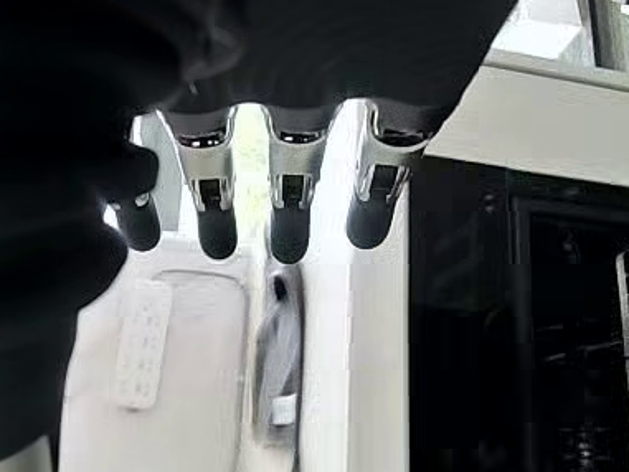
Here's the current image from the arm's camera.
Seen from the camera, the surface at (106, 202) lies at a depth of 0.064 metres.
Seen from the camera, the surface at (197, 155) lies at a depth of 0.138 metres.
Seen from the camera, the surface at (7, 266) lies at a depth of 0.051 metres.
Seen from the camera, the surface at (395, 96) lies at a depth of 0.094 metres.
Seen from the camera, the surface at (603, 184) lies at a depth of 0.433 metres.
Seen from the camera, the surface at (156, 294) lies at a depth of 0.781 metres.
